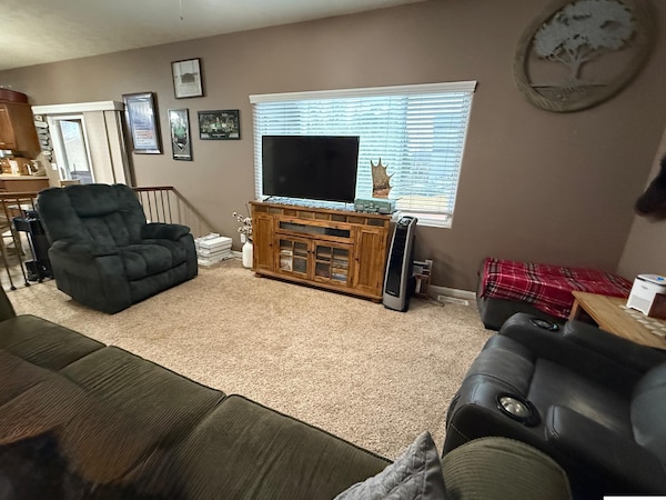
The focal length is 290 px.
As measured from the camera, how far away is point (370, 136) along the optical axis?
9.70 feet

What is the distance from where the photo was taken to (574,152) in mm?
2361

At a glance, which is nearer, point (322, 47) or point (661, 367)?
point (661, 367)

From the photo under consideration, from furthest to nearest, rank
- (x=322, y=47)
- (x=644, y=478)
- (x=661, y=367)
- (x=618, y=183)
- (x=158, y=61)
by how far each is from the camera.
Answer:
1. (x=158, y=61)
2. (x=322, y=47)
3. (x=618, y=183)
4. (x=661, y=367)
5. (x=644, y=478)

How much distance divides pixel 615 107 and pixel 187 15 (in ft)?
12.6

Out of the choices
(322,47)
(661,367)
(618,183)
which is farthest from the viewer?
(322,47)

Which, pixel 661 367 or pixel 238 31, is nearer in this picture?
pixel 661 367

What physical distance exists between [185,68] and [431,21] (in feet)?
9.36

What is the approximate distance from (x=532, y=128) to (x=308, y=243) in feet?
7.27

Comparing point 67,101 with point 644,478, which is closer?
point 644,478

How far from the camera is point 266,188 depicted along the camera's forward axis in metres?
3.20

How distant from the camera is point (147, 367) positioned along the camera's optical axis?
47.7 inches

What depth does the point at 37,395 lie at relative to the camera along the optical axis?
777 mm

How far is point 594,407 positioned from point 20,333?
8.09 ft

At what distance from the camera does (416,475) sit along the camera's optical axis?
21.4 inches

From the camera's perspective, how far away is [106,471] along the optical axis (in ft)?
1.97

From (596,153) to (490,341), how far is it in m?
1.98

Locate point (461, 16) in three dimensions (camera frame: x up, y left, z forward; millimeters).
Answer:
(1930, -1058, 2399)

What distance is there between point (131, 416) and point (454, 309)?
254 centimetres

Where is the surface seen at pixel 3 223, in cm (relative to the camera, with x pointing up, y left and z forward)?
(25, 317, 274)

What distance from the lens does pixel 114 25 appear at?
3.10 metres

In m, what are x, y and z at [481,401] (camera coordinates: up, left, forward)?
(-0.51, -0.50, 0.98)

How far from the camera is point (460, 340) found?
2.23 metres
